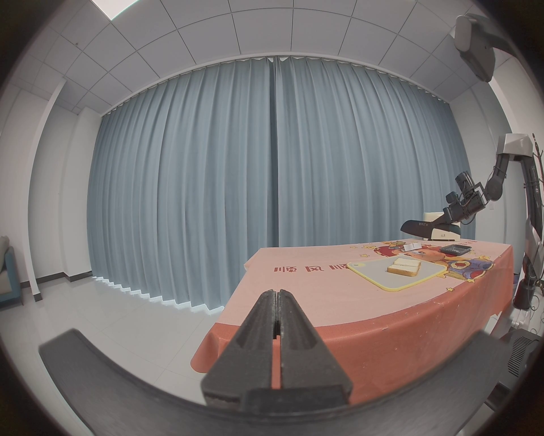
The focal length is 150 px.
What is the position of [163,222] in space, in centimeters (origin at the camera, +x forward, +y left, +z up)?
(127.9, 108.0, -5.2)

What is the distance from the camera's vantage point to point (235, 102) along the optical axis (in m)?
1.246

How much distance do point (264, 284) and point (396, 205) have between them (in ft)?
5.046

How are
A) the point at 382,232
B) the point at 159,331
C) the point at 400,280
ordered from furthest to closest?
the point at 382,232 > the point at 159,331 > the point at 400,280

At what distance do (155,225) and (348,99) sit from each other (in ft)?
7.946

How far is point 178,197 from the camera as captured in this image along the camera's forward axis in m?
1.271

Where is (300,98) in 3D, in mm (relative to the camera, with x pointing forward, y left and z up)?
(1214, -293, 1194)

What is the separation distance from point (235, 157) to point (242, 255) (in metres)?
0.869

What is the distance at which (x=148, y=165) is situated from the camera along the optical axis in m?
1.275

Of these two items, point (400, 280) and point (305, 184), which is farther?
point (305, 184)

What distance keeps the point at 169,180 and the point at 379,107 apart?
2.395 metres

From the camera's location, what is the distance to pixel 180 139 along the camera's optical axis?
1.266 metres

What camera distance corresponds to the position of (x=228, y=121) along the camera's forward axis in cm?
122.2

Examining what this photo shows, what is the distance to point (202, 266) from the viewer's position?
127.3cm

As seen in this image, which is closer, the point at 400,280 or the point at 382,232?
the point at 400,280

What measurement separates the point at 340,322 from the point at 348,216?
118.3cm

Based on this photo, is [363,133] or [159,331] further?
[363,133]

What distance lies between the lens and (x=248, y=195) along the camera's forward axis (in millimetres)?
1220

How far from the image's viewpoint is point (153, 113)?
126.7cm

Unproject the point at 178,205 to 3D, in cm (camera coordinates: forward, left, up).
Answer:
(127.2, 89.5, 11.3)

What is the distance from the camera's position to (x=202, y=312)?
48.45 inches

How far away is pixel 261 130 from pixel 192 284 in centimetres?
160.9

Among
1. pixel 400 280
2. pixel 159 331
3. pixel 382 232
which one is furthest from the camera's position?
pixel 382 232
